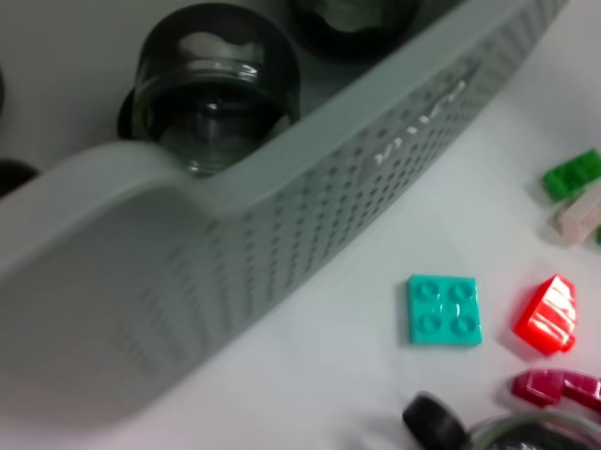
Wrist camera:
| farther of the spot at (255, 89) and the spot at (19, 67) | spot at (19, 67) |
| the spot at (542, 46) depth (mm) | 350 |
| the spot at (423, 55)/the spot at (500, 322) farther from lens | spot at (500, 322) |
| the spot at (94, 125) z distance from camera (mm) | 307 |
| d(the spot at (19, 67), the spot at (542, 46)) (mm) | 304 |
| depth of the spot at (324, 149) (mm) | 126 |
